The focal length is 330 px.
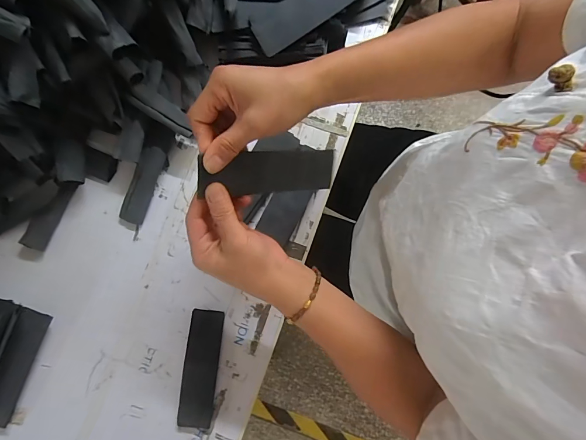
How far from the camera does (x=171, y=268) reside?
0.482m

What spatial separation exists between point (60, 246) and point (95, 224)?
58mm

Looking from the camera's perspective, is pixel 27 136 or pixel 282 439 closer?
pixel 27 136

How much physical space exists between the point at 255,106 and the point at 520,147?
7.75 inches

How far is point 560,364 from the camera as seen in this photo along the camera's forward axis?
17.6 cm

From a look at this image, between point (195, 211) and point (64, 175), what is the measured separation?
0.264 metres

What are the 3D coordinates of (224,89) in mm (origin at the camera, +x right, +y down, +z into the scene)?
(-57, -108, 278)

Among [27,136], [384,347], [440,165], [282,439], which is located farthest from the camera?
[282,439]

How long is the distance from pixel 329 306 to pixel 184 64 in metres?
0.384

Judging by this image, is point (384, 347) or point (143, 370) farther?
point (143, 370)

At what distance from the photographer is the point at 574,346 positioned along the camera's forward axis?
17.2 centimetres

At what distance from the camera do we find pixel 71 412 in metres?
0.460

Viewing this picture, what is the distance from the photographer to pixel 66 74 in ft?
1.306

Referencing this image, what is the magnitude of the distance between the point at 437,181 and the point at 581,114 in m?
0.102

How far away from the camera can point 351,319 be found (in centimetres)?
34.1

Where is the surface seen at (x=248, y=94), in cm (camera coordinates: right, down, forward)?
(-3.7, -10.5, 27.9)

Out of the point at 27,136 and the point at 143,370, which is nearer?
the point at 27,136

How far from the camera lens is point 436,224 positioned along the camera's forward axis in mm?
264

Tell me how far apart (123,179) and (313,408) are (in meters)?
1.048

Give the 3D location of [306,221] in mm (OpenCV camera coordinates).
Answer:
(19, 2, 486)

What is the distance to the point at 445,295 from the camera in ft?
0.765

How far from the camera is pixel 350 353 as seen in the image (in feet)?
1.104

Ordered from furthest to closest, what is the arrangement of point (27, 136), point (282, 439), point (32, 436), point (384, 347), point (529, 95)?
point (282, 439), point (32, 436), point (27, 136), point (384, 347), point (529, 95)
